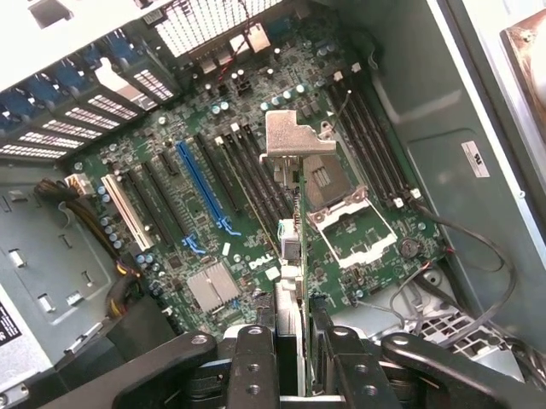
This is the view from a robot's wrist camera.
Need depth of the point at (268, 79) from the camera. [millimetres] I'd estimate 348 mm.
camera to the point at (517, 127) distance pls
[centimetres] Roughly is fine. It's 21 cm away.
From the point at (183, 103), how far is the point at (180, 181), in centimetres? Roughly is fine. 8 cm
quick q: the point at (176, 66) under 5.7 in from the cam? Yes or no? no
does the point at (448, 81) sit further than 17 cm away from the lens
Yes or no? yes
